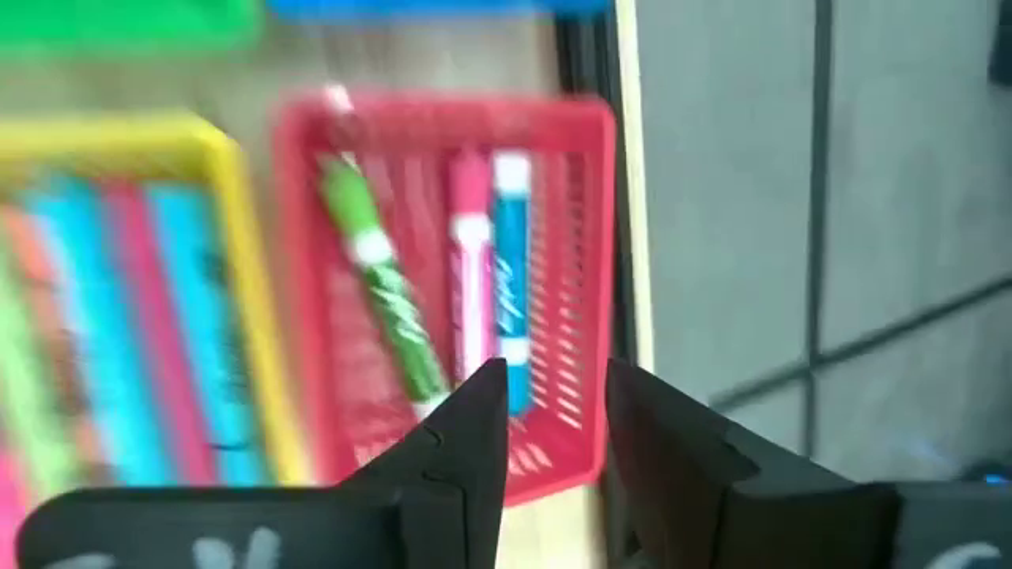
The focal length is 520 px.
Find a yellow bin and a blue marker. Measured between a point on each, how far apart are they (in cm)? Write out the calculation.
Yellow bin: pixel (169, 147), depth ≈ 13.5 cm
Blue marker: pixel (511, 163), depth ≈ 21.1 cm
Difference in the image plane ≈ 9.2 cm
Depth difference = 21.1 − 13.5 = 7.6 cm
Straight-line distance = √(difference in the image plane² + depth difference²) = √(9.2² + 7.6²) = 11.9 cm
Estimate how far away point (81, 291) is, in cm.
14.6
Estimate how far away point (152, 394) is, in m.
0.16
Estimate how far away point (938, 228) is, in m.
1.89
